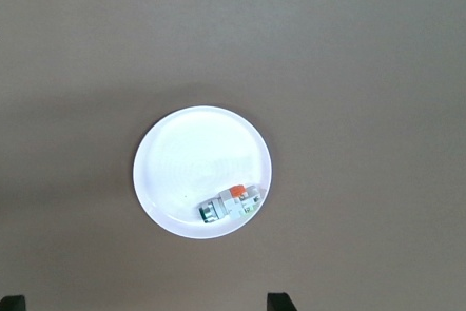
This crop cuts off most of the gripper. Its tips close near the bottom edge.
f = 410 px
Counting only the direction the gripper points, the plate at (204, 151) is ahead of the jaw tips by 15 in.
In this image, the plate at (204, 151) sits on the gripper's right.
